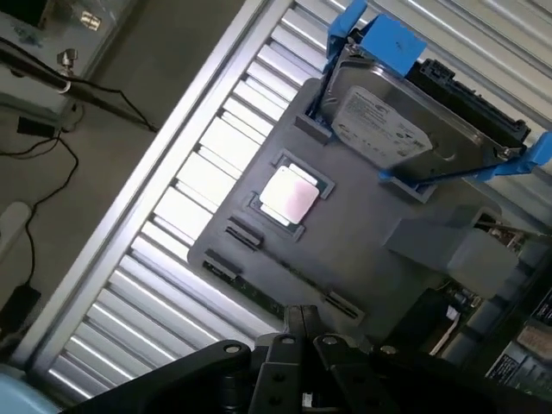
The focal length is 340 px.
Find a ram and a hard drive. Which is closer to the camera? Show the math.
Ram: at (259, 291), depth ≈ 31.1 cm
Hard drive: at (383, 130), depth ≈ 22.1 cm
Compare the depths: 22.1 < 31.1
Closer: hard drive
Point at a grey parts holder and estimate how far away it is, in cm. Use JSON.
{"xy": [372, 216], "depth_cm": 30.9}
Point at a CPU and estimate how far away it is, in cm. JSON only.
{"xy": [290, 194], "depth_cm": 29.8}
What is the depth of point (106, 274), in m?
0.33
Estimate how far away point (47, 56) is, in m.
1.00
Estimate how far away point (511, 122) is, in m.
0.16
